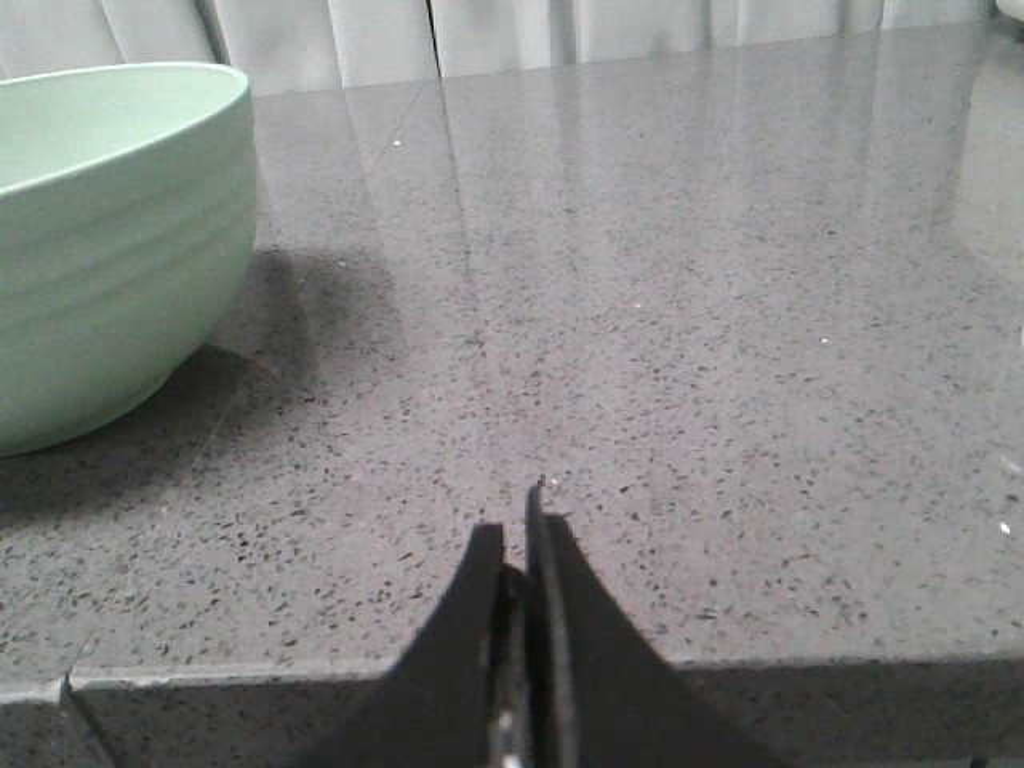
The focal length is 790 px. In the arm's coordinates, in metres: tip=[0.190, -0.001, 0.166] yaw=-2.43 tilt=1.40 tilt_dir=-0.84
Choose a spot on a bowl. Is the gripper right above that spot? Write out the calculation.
Bowl: pixel (130, 159)
Spot straight below the gripper: below the image
Error right in the image ≈ -0.095 m
Error up in the image ≈ 0.119 m
Image right, in the arm's axes = (cos(yaw), sin(yaw)) = (cos(-2.43), sin(-2.43)) = (-0.757, -0.653)
Image up, in the arm's axes = (-sin(yaw), cos(yaw)) = (0.653, -0.757)
Move = error right · image right + error up · image up = -0.095 · (-0.757, -0.653) + 0.119 · (0.653, -0.757) = (0.150, -0.028) m
New position = tip + move = (0.190, -0.001) + (0.150, -0.028) = (0.340, -0.029) m
Length of the move = √(0.150² + (-0.028)²) = 0.153 m
Lined up (within 0.02 m)? 0.153 ≥ 0.02, so no
